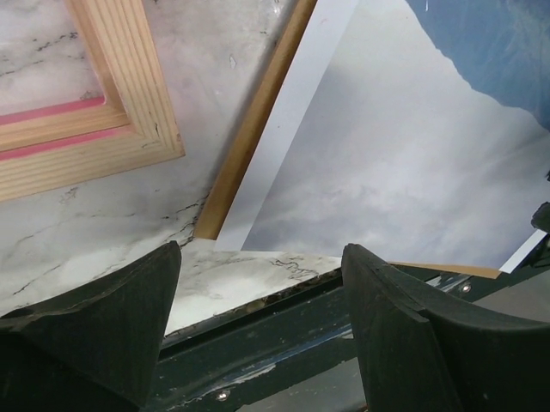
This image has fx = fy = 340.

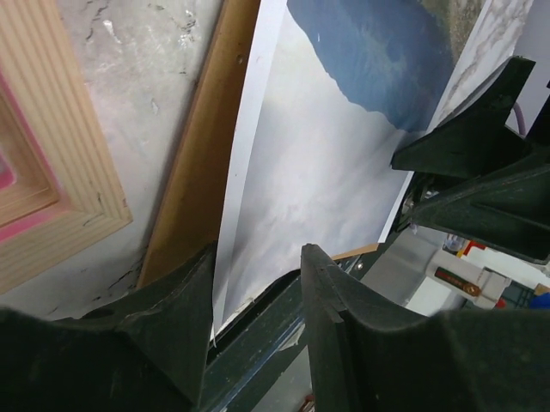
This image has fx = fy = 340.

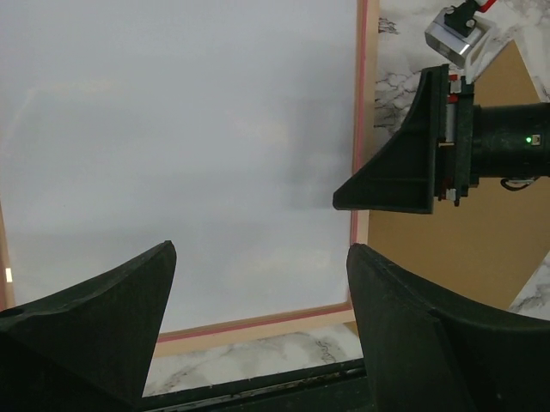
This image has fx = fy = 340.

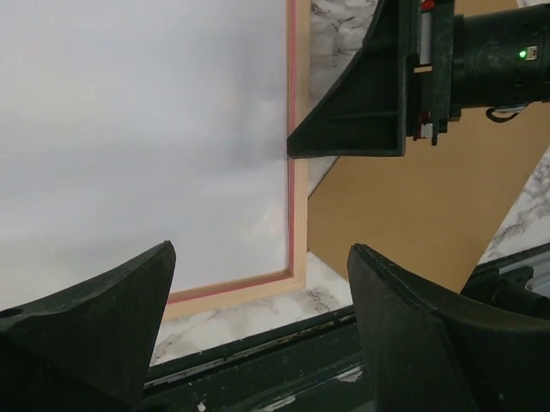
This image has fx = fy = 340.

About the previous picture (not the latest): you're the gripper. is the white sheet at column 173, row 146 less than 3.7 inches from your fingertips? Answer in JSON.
{"value": false}
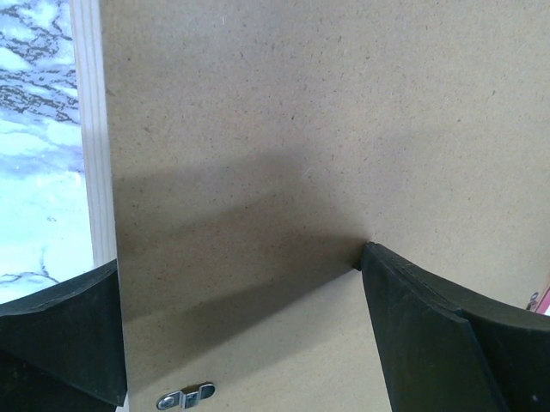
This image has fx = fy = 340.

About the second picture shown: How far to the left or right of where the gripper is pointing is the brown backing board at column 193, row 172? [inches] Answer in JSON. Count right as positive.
{"right_in": -1.0}
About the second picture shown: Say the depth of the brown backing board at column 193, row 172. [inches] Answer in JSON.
{"value_in": 5.2}
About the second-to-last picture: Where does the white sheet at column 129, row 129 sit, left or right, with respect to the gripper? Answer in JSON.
{"value": "left"}
